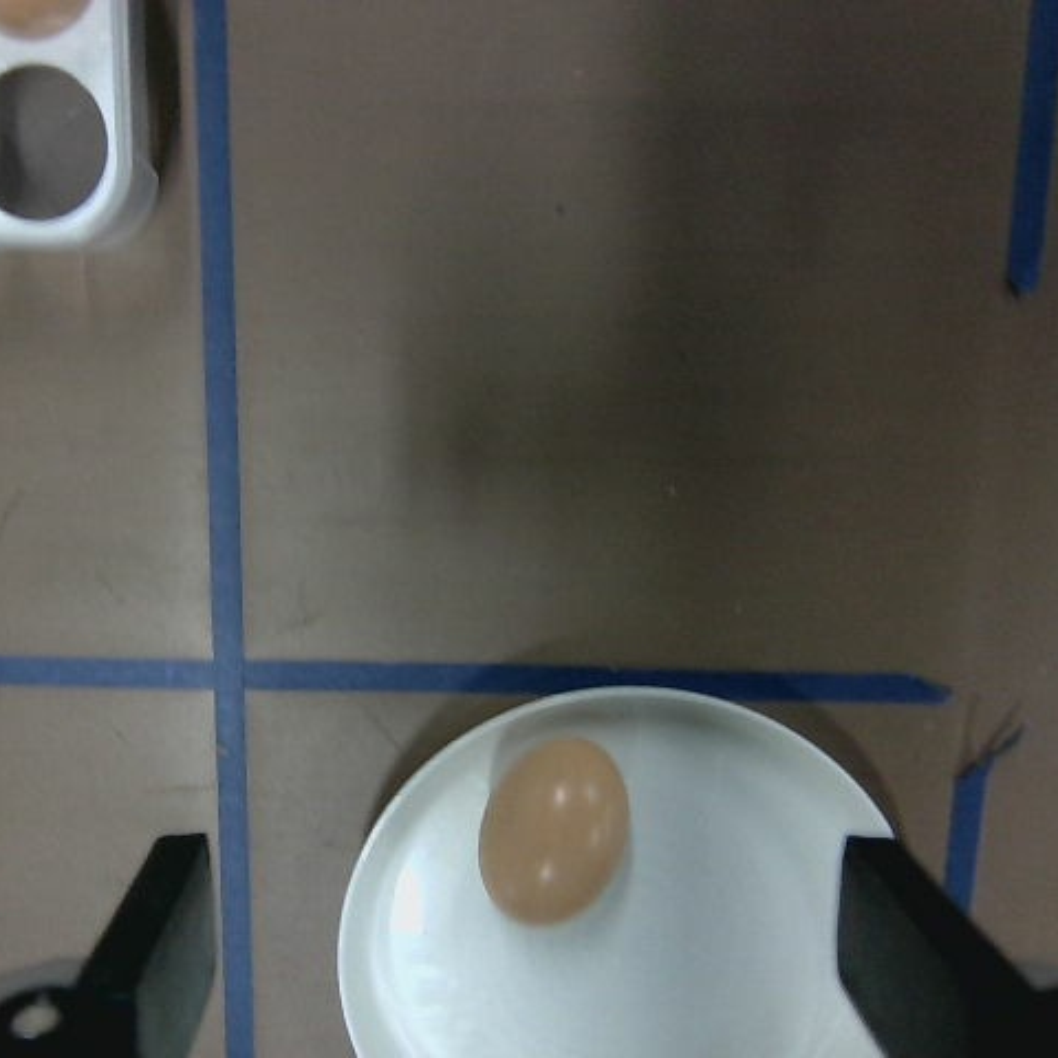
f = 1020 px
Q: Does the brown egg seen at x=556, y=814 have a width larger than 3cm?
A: Yes
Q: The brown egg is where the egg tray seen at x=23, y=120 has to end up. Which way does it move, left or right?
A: Right
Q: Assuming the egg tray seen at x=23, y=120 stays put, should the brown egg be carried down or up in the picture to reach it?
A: Up
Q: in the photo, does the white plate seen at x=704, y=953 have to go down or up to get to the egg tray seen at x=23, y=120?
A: Up
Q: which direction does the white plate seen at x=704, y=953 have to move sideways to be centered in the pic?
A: Left
